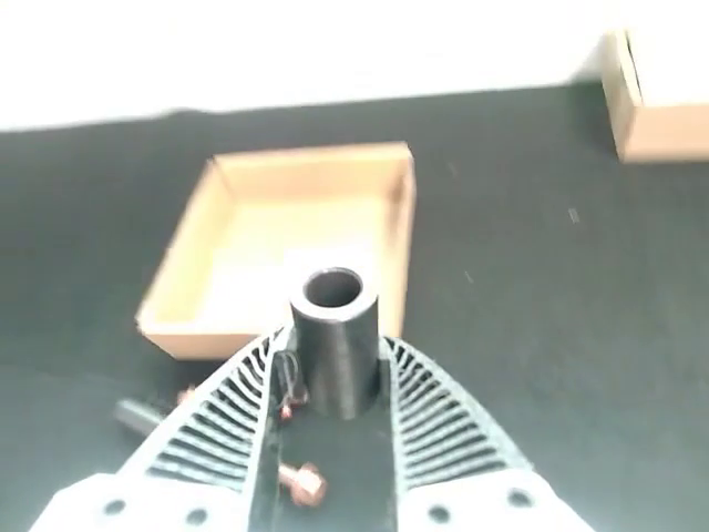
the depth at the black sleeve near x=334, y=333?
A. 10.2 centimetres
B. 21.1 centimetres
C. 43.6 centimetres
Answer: A.
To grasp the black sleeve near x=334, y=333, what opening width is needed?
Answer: 1.9 centimetres
